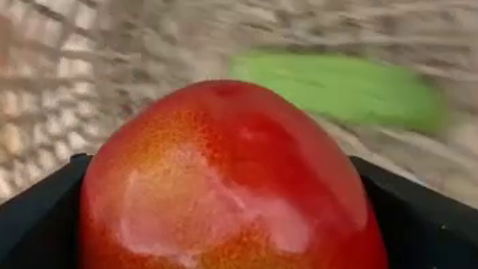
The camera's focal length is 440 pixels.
Q1. If the only one of the cucumber and the red-and-yellow fruit seen at 234,210 left unmoved is the one nearest the lens, is the cucumber left unmoved?
A1. no

Q2. If this photo were flipped top to bottom, which half would the cucumber appear in, left or right?
A2. right

Q3. Suppose someone mistakenly exchanged the positions of the red-and-yellow fruit seen at 234,210 and the cucumber. Would the cucumber end up on the left or right of the red-and-yellow fruit seen at 234,210 from this camera's view?
A3. left

Q4. Pulling a blind down over this picture from the top, which disappears first: the red-and-yellow fruit seen at 234,210 or the cucumber?
A4. the cucumber

